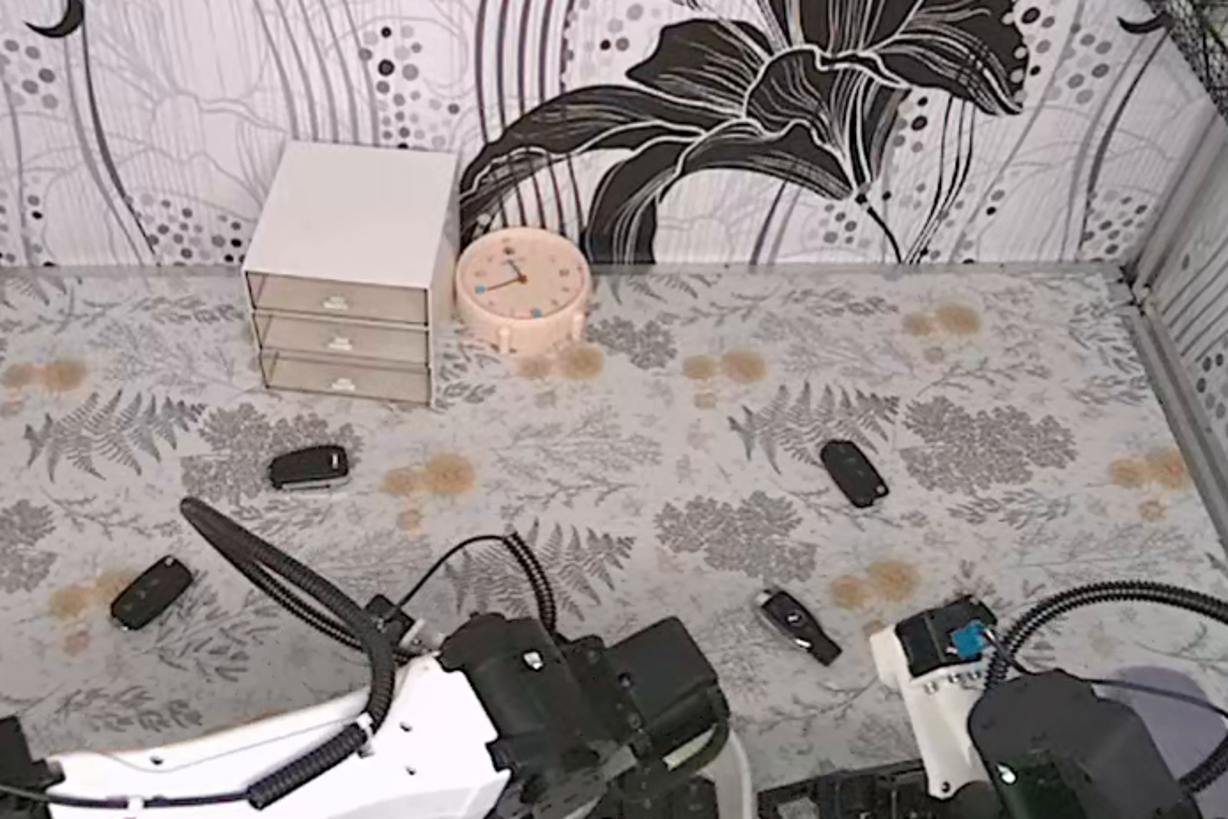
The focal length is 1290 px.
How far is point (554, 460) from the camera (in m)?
1.103
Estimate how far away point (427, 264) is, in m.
1.041
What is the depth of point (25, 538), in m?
1.053
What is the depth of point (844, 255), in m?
1.262
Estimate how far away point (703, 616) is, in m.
1.002
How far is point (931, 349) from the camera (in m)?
1.177
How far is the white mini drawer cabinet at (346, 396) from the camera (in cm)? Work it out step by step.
Opposite edges: (259, 382), (432, 411)
Actual span: about 15.9 cm
Span in the image = sqrt((432 - 259)^2 + (411 - 382)^2) = 175 px
Distance = focal length * actual span / span in the image = 1290 * 15.9 / 175 = 117.2 cm
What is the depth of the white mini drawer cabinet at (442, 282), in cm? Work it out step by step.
Opposite edges: (432, 411), (453, 154)
Actual span: about 22.5 cm
Span in the image = sqrt((453 - 432)^2 + (411 - 154)^2) = 258 px
Distance = focal length * actual span / span in the image = 1290 * 22.5 / 258 = 112.5 cm
